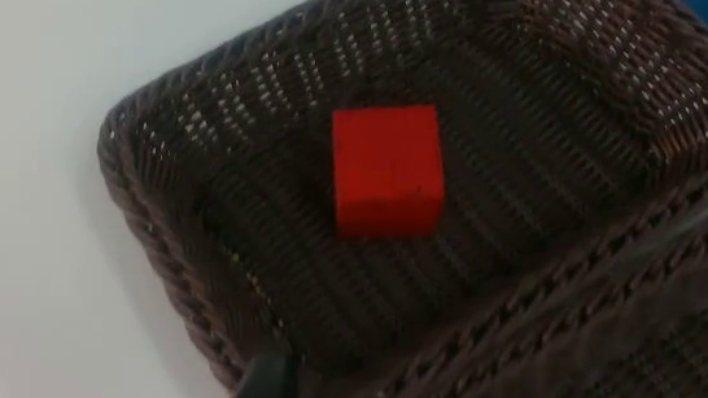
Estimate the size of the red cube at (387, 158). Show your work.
True size ≈ 6.4 cm
Edge pixels: (386, 108), (391, 235)
Size in the image = √((391 − 386)² + (235 − 108)²) = 127 px
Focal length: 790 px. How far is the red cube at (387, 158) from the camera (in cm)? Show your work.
Depth = focal length × true size / size in the image = 790 × 6.4 / 127 = 39.8 cm
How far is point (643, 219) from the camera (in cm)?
35.6
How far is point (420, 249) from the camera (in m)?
0.404
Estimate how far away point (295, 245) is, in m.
0.406
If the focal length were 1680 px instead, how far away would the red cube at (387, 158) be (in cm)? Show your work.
Depth = focal length × true size / size in the image = 1680 × 6.4 / 127 = 84.7 cm
